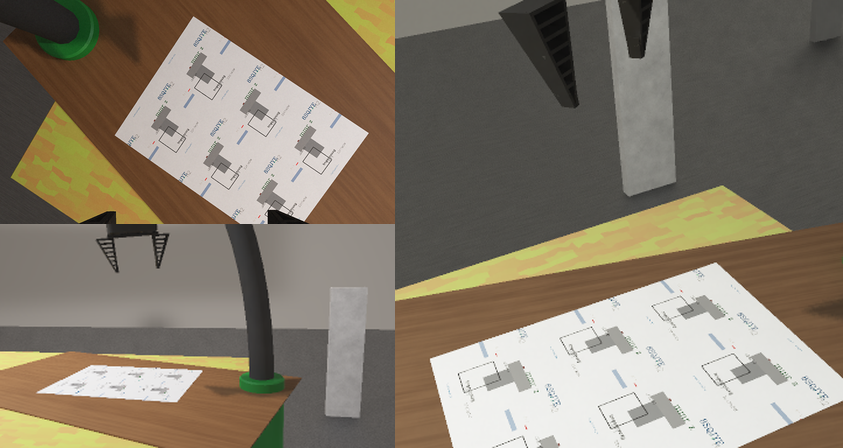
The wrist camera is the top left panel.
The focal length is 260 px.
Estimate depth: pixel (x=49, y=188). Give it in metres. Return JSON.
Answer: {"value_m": 0.403}
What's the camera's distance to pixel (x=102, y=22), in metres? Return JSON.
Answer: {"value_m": 0.389}
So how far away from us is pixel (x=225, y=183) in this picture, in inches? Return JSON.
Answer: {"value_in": 15.0}
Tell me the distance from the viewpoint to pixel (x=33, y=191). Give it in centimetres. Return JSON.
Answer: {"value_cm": 40.5}
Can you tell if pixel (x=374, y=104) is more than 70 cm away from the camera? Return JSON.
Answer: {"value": false}
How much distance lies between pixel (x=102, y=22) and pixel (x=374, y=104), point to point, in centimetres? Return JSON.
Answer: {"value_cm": 40.6}
